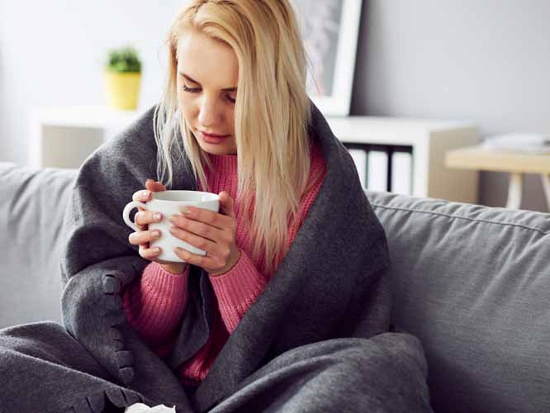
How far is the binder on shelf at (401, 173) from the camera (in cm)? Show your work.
Edge pixels: (403, 153), (401, 194)
True span ≈ 10.8 cm
Apparent span = √((403 - 401)² + (194 - 153)²) = 41 px
Focal length ≈ 1000 px
Depth = focal length × true span / apparent span = 1000 × 10.8 / 41 = 263.4 cm
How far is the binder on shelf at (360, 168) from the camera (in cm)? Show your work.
Edge pixels: (350, 148), (366, 189)
True span ≈ 11.8 cm
Apparent span = √((366 - 350)² + (189 - 148)²) = 44 px
Depth = focal length × true span / apparent span = 1000 × 11.8 / 44 = 268.2 cm
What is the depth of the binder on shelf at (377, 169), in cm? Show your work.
Edge pixels: (377, 151), (376, 191)
True span ≈ 10.7 cm
Apparent span = √((377 - 376)² + (191 - 151)²) = 40 px
Depth = focal length × true span / apparent span = 1000 × 10.7 / 40 = 267.5 cm
